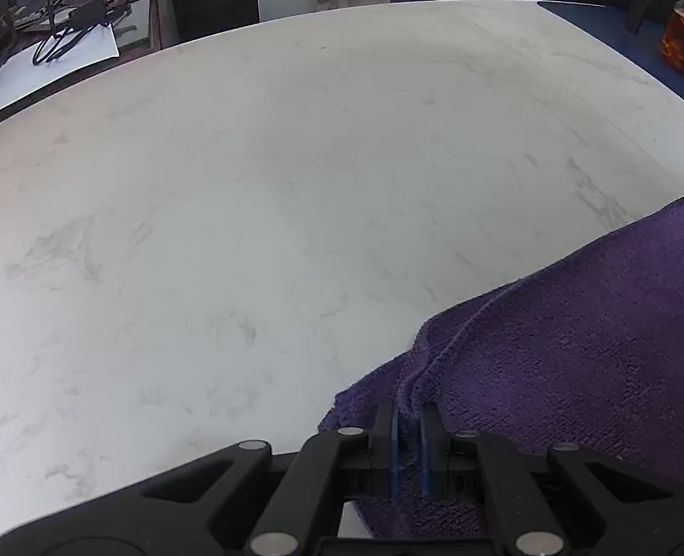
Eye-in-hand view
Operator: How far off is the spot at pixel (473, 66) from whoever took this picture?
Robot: Its depth is about 365 mm.
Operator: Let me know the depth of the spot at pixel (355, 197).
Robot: Roughly 259 mm from the viewpoint.
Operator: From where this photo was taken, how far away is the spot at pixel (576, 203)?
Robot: 250 mm or so.
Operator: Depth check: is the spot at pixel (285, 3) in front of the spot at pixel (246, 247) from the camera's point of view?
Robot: No
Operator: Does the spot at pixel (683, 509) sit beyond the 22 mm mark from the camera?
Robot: Yes
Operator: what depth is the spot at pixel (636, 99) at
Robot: That's 342 mm.
